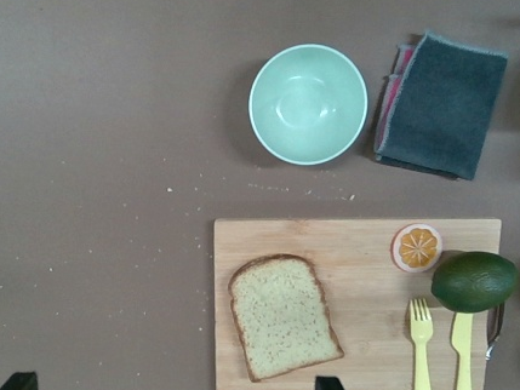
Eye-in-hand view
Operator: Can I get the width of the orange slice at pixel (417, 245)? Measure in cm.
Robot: 5.7
